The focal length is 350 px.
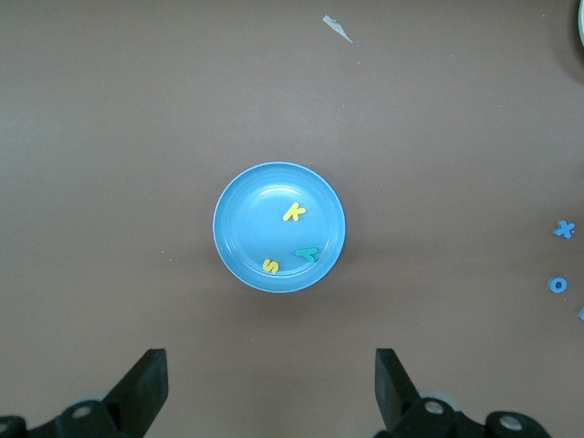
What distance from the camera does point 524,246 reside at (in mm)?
545

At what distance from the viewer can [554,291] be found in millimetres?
550

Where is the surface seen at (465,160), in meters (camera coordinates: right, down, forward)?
(0.257, -0.095, 0.530)

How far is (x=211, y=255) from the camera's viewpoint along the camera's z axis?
56.0cm

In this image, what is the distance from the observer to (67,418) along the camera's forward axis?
10.1 cm

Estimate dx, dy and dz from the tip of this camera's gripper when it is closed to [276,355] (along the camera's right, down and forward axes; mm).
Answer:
(-21, 156, 416)

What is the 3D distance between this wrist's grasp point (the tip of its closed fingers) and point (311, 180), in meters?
0.383

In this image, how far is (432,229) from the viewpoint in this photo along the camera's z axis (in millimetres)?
545

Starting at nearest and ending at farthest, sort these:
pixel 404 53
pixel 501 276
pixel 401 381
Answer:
pixel 401 381
pixel 404 53
pixel 501 276

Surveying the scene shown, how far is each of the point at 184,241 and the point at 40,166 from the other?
0.253m

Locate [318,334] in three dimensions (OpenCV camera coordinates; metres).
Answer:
(0.038, 0.181, 0.573)

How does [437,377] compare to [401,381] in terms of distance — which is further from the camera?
[437,377]

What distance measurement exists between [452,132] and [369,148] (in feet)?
0.411

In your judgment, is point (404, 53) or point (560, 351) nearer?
point (404, 53)

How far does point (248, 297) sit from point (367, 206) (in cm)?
23.7

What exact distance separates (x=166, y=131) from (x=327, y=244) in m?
0.298

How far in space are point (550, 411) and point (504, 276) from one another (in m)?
0.249

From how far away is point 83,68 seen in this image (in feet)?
1.726

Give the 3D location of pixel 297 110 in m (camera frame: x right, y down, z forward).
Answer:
(0.005, -0.167, 0.527)

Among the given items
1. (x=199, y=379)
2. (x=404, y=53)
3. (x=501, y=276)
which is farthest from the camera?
(x=199, y=379)

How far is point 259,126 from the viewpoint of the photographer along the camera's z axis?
531mm

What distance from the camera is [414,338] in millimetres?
570

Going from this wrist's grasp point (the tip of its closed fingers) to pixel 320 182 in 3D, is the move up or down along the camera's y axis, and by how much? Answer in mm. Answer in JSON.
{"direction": "up", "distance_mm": 121}

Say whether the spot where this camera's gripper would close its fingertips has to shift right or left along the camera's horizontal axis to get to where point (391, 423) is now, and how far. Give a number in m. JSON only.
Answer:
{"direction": "right", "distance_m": 0.043}

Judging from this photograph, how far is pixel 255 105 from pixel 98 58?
0.807 feet

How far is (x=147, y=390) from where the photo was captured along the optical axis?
0.129 m
